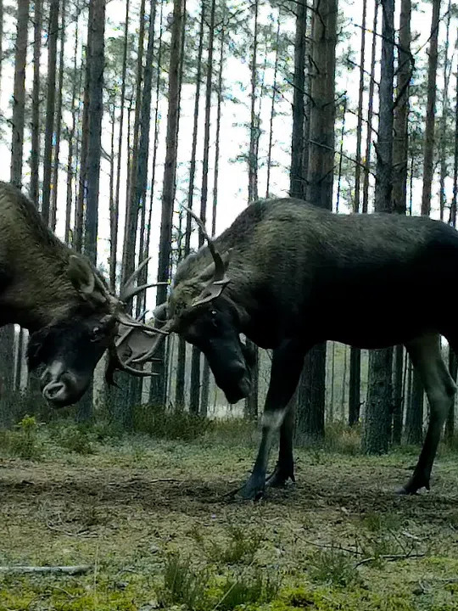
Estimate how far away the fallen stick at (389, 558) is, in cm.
520.5
